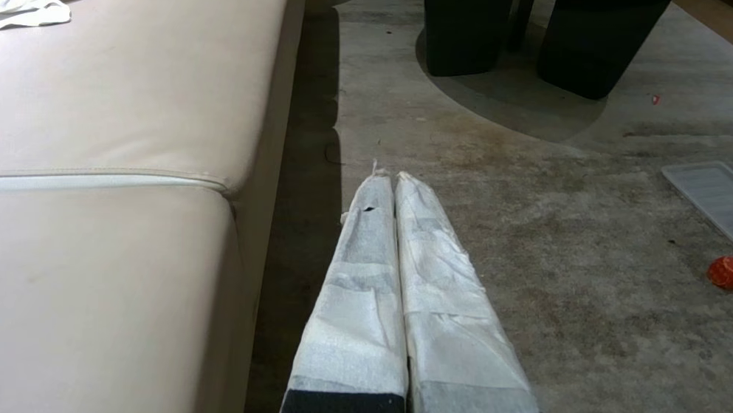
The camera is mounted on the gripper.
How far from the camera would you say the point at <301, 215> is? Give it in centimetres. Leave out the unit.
107.2
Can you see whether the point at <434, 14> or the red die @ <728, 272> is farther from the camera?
point at <434, 14>
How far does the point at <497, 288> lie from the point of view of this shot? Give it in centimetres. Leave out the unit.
95.0
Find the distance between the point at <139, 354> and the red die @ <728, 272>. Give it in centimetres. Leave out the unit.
107.2
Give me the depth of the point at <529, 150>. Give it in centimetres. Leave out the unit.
129.9
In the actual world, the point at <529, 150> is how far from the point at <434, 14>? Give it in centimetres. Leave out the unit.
49.1
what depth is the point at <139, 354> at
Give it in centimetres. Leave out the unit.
33.7
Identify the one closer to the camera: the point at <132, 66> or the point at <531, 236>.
point at <132, 66>
